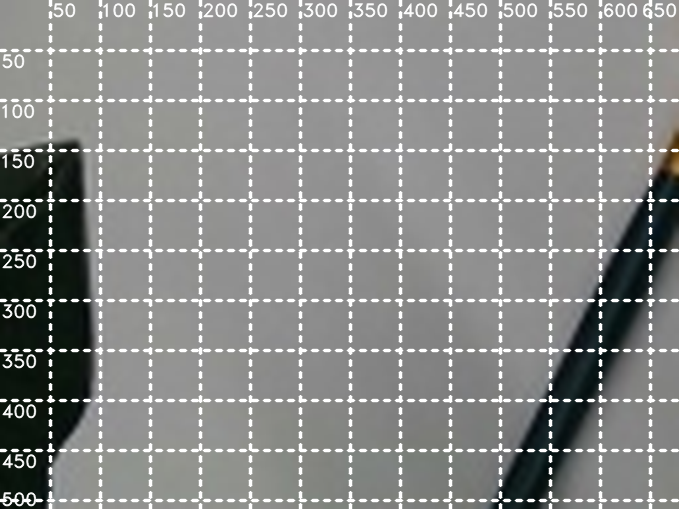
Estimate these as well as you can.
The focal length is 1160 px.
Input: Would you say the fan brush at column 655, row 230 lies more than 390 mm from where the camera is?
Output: no
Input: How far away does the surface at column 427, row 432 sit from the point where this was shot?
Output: approximately 189 mm
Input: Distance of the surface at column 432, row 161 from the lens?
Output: approximately 214 mm
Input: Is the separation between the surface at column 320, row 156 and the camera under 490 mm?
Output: yes
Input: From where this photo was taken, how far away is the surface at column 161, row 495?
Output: approximately 192 mm
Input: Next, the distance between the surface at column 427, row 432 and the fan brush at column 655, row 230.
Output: approximately 51 mm
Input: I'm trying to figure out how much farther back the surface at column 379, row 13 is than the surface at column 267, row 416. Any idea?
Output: approximately 38 mm
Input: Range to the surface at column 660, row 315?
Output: approximately 192 mm
